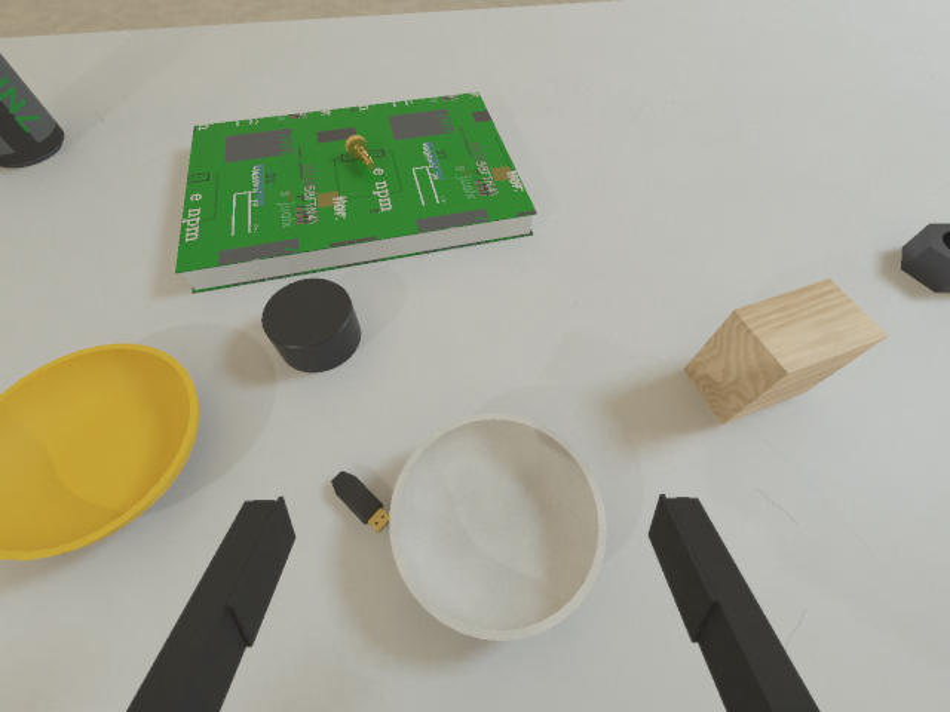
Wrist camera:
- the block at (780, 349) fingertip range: 0.15 m
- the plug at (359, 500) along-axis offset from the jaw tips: 0.06 m
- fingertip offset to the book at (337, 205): Left by 0.08 m, up by 0.03 m and forward by 0.21 m
